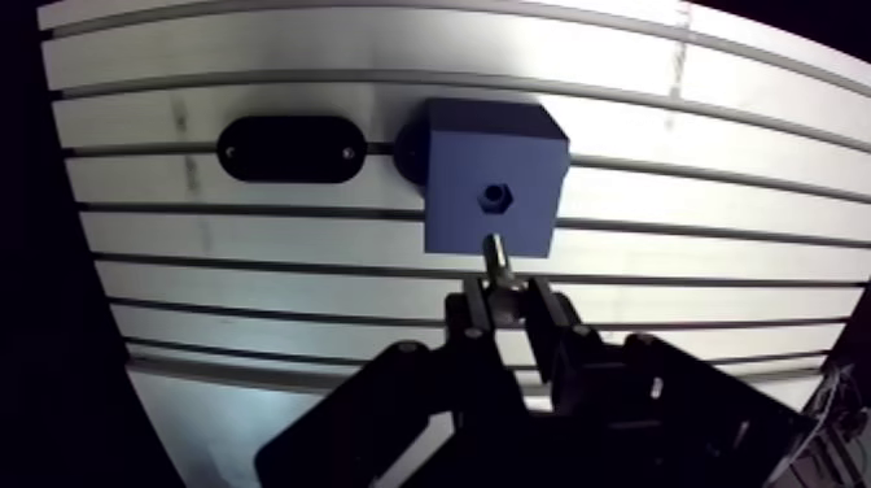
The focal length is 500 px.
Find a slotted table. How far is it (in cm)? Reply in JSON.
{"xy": [726, 221], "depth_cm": 35.0}
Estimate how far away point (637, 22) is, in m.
0.281
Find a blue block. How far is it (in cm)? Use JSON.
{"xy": [493, 175], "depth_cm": 26.4}
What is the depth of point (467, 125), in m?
0.261
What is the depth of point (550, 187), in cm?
26.6
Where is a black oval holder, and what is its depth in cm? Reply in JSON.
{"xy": [288, 147], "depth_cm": 31.7}
